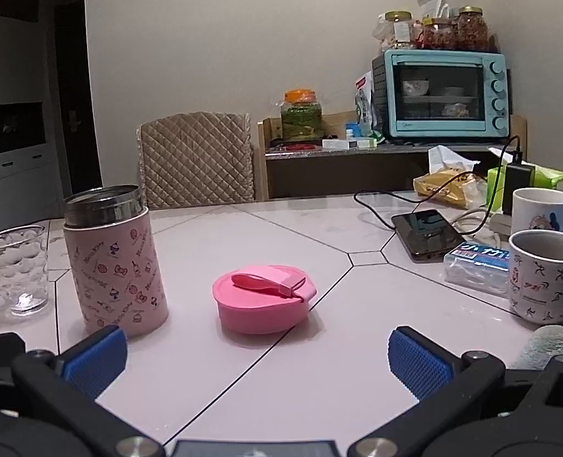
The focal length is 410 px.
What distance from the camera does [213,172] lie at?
1.44 meters

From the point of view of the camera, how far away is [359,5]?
1.39 metres

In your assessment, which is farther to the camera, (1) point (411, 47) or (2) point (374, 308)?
(1) point (411, 47)

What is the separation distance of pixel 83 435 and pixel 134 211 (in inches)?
11.89

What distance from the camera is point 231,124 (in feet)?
4.65

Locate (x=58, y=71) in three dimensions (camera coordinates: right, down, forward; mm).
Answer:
(-1845, -1326, 2862)

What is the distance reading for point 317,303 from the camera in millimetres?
396

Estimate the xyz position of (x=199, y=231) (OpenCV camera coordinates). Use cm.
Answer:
(-13.5, 0.5, 66.6)

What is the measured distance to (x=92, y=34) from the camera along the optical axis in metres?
1.45

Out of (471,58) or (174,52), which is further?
(174,52)

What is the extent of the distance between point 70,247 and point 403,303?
31.2 centimetres

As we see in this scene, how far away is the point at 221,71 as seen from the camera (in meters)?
1.48

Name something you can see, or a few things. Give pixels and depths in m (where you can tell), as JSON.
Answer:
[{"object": "glass", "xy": [17, 270]}, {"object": "cap", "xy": [263, 297], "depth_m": 0.342}, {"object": "bottle", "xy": [115, 259], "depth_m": 0.325}, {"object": "phone", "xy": [428, 234], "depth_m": 0.515}]

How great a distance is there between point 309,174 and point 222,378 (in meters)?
1.21

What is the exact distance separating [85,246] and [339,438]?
0.25 meters

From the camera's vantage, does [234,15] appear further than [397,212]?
Yes

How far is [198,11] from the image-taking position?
1.42 m

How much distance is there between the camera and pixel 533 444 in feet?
0.16
